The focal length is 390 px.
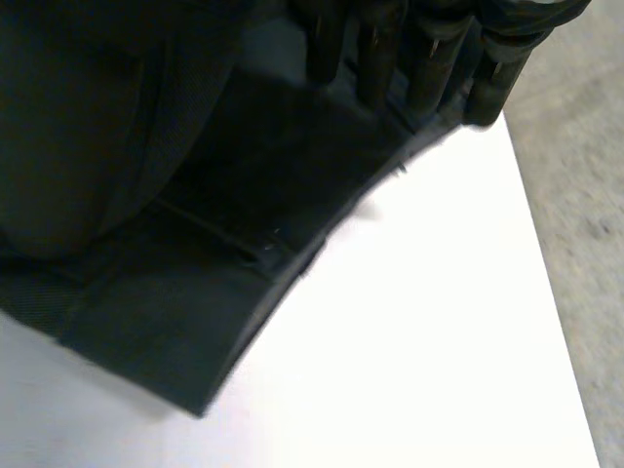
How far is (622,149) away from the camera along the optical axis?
0.484m

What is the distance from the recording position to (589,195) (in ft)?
1.652

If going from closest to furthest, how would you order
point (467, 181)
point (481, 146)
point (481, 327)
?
point (481, 327), point (467, 181), point (481, 146)

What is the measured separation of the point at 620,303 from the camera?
467 millimetres

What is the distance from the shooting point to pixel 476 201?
1.192 feet

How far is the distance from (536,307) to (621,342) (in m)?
0.124

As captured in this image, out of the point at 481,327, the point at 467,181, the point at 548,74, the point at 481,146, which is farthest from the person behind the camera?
the point at 548,74

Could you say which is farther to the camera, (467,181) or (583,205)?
(583,205)

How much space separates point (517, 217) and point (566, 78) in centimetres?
23.1

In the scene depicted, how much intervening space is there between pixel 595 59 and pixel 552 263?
0.284 meters

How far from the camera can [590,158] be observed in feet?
1.667

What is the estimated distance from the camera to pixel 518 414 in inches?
12.04

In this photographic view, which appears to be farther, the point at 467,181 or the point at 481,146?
the point at 481,146

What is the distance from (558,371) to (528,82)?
0.415 meters

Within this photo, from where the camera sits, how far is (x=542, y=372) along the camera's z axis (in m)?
0.386

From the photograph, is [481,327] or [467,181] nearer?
[481,327]

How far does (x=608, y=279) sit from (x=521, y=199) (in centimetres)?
14.3

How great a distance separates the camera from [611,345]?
1.534 feet

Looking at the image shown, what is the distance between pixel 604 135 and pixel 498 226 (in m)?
0.242

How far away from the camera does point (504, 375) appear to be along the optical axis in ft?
0.964

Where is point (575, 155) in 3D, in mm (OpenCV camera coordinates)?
(365, -103, 520)

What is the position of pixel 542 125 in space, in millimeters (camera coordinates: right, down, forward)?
(341, -154, 555)

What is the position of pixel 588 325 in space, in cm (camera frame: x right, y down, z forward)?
(35.8, 12.1, 48.7)
